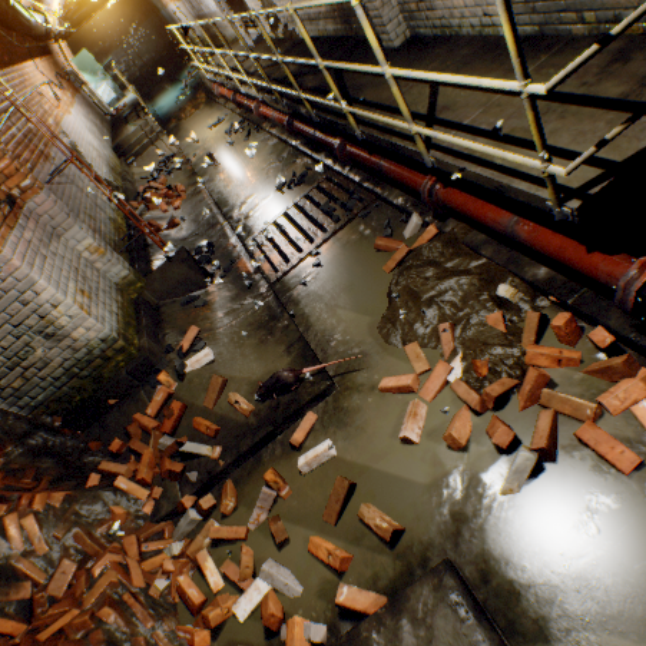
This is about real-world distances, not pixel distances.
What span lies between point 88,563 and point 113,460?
116cm

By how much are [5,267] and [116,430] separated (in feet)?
6.25

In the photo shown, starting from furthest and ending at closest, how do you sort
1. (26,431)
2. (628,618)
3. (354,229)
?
(354,229) > (26,431) > (628,618)

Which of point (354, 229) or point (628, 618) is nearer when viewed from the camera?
point (628, 618)

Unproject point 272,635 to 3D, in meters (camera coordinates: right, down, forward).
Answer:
(-0.33, 2.02, 2.95)

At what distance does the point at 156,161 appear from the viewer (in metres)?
11.8

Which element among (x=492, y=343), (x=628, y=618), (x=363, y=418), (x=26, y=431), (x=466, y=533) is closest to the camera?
(x=628, y=618)

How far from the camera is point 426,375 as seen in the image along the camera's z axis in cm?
359

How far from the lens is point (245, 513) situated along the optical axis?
3.66m

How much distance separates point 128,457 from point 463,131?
4.26 metres

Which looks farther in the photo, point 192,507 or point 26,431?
point 26,431

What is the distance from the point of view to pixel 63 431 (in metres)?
4.65

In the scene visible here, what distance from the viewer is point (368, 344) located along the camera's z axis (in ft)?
13.5

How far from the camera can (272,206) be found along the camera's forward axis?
6953 mm

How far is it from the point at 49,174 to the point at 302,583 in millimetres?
6108

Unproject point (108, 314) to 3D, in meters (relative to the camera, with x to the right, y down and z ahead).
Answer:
(-2.27, -0.09, 4.71)

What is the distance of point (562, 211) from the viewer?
263cm

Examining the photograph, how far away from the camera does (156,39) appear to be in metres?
23.7

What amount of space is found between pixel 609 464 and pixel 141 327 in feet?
14.7

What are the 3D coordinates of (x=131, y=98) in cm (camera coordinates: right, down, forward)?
(-754, -878, 1756)

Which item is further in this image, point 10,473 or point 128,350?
point 128,350

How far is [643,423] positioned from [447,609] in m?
1.46

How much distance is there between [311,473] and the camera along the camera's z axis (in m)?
3.58
